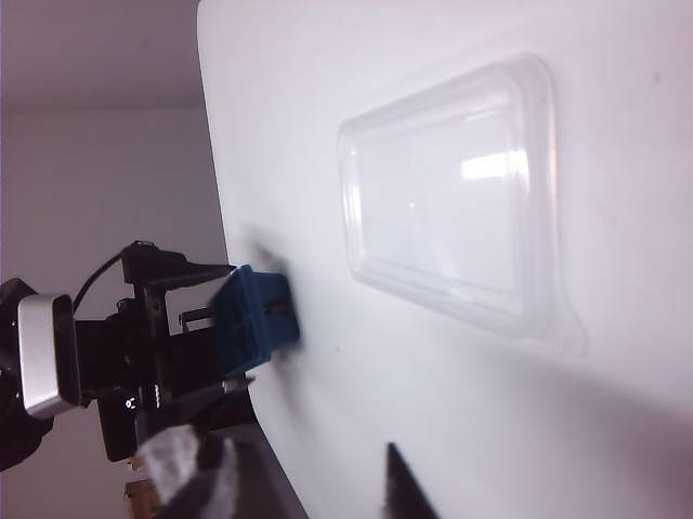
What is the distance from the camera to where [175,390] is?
0.35 metres

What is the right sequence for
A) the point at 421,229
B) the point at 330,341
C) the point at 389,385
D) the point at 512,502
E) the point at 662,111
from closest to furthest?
the point at 662,111 < the point at 512,502 < the point at 421,229 < the point at 389,385 < the point at 330,341

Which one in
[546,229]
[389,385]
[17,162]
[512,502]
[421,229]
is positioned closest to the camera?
[546,229]

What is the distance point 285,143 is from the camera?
12.55 inches

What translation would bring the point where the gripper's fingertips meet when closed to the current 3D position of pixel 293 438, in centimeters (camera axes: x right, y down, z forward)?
(-4.1, 11.7, 32.4)

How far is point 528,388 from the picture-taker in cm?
13.6

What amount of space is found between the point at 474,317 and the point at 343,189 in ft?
0.36

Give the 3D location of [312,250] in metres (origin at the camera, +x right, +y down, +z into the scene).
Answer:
(-0.025, -0.005, 0.300)

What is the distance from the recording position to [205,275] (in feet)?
1.26

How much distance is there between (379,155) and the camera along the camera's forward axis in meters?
0.20

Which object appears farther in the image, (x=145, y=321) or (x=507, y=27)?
(x=145, y=321)

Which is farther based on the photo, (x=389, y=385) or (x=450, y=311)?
(x=389, y=385)

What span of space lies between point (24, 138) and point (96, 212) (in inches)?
17.82

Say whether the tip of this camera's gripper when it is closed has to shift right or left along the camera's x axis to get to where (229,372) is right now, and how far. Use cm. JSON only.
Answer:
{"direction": "left", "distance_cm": 8.2}

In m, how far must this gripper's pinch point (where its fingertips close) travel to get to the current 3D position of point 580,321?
0.07

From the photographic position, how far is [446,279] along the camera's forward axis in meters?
0.17

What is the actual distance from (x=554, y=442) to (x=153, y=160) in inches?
105.73

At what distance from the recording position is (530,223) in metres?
0.13

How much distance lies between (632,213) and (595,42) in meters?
0.04

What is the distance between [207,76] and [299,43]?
13.99 inches

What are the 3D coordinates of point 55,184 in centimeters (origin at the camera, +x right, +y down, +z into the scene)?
(-142.0, -35.3, 236.7)

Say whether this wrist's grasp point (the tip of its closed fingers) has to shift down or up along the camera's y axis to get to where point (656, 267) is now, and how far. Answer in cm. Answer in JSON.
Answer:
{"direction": "up", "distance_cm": 3.5}

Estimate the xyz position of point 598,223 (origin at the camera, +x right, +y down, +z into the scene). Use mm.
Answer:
(53, -8, 107)

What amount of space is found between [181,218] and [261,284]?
2.38m

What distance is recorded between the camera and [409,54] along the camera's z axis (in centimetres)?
16.7

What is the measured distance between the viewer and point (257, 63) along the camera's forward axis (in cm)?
35.4
